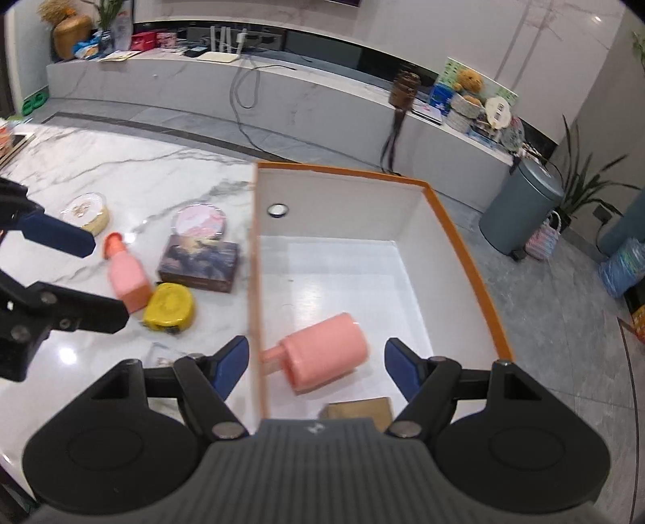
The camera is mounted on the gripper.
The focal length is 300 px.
Operator: Quick one: depth of the long white counter @ <282, 92>? (in inches)
Robot: 46.4
Operator: Quick one: depth of the dark patterned box @ <200, 261>? (in inches)
Robot: 12.8
Operator: Quick one: depth of the round pink tin @ <200, 219>? (in inches)
Robot: 14.7
Operator: Quick one: depth of the yellow tape measure @ <169, 304>? (in inches)
Robot: 11.3
